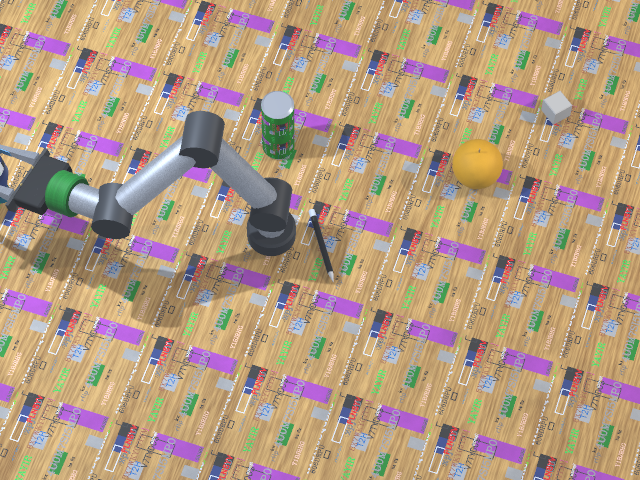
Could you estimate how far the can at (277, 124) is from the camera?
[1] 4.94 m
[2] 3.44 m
[2] 3.44 m
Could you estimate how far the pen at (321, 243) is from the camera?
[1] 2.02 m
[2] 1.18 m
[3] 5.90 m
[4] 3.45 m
[4] 3.45 m
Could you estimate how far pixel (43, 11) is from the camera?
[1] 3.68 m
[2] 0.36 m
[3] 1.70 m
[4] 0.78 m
[1] 3.68 m
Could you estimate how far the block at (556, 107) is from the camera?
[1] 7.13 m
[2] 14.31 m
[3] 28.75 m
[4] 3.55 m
[4] 3.55 m
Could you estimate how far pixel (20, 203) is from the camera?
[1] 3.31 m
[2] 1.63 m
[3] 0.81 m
[1] 3.31 m
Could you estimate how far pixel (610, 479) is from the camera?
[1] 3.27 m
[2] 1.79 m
[1] 3.27 m
